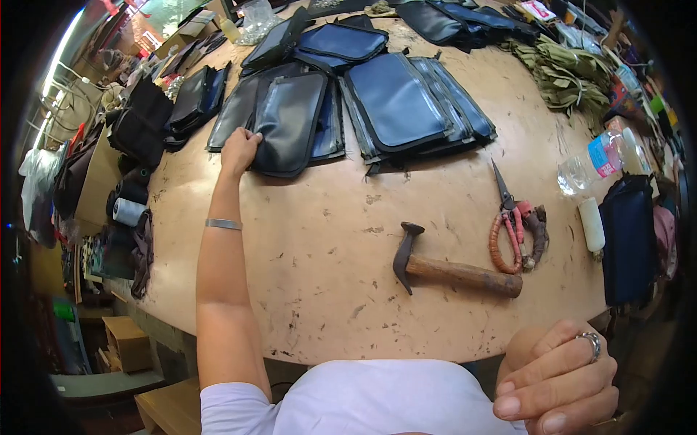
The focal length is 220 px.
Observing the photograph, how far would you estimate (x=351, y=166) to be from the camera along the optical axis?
0.345 meters

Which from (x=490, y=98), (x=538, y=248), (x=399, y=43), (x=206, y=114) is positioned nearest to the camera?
(x=538, y=248)

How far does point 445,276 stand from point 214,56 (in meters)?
0.994

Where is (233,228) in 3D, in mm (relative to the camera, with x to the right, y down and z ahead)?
(-160, 11, 268)

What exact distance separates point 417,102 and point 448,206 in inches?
6.77

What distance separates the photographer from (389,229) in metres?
0.316

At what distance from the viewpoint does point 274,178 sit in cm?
36.1

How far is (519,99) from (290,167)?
0.490 m

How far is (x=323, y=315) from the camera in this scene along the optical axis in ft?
0.992

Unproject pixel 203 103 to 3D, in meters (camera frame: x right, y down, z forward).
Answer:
(-0.388, -0.302, 0.420)

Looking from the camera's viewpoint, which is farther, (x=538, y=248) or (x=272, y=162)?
(x=272, y=162)

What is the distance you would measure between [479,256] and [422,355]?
6.52 inches

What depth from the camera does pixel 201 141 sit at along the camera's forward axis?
0.426 meters

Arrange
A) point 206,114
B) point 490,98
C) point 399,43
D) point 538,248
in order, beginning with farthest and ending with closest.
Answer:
point 206,114 → point 399,43 → point 490,98 → point 538,248

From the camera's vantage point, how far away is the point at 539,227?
26.0cm

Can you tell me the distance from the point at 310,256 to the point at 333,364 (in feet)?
0.535

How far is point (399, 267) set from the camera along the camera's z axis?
0.283 meters

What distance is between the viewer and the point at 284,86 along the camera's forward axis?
37.6cm

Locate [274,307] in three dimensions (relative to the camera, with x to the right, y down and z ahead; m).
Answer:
(-0.122, 0.137, 0.314)

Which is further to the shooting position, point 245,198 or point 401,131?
point 245,198

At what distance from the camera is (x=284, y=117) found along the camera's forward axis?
36.4 cm

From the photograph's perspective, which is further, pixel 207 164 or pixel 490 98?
pixel 207 164

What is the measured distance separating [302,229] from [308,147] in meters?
0.135
